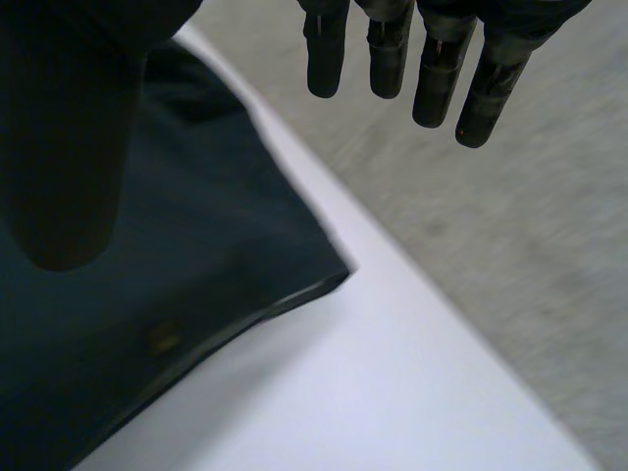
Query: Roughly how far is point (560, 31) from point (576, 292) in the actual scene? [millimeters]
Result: ~363mm
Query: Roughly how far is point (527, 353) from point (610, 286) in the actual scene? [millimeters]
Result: ~154mm
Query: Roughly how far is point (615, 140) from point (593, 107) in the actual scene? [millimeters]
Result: ~53mm
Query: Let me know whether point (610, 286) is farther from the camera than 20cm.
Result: yes
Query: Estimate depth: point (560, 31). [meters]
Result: ~0.516m
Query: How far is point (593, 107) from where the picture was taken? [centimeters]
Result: ~51.1cm
